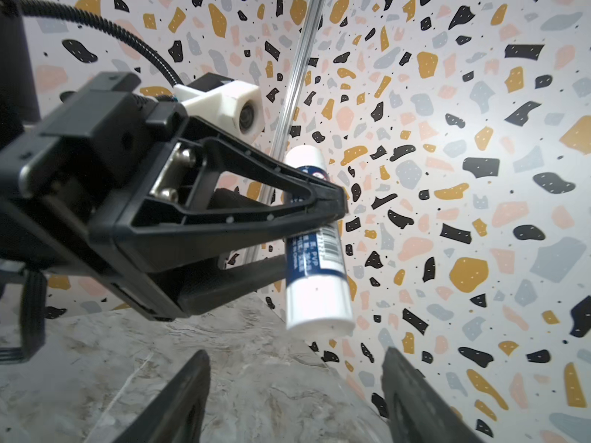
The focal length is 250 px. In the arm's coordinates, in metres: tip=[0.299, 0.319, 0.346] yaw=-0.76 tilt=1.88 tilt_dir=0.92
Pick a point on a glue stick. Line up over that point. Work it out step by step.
Glue stick: pixel (318, 295)
Going straight down, the gripper lands at: (294, 361)
Error right in the image ≈ 0.000 m
Error up in the image ≈ -0.004 m
Image right, in the arm's axes = (cos(yaw), sin(yaw)) = (cos(-0.76), sin(-0.76)) = (0.725, -0.689)
Image up, in the arm's axes = (-sin(yaw), cos(yaw)) = (0.689, 0.725)
Move = error right · image right + error up · image up = 0.000 · (0.725, -0.689) + (-0.004) · (0.689, 0.725) = (-0.003, -0.003) m
Goal = tip + move = (0.299, 0.319) + (-0.003, -0.003) = (0.296, 0.316) m
Distance to move = √((-0.003)² + (-0.003)²) = 0.004 m
Lined up already (within 0.02 m)? 0.004 < 0.02, so yes
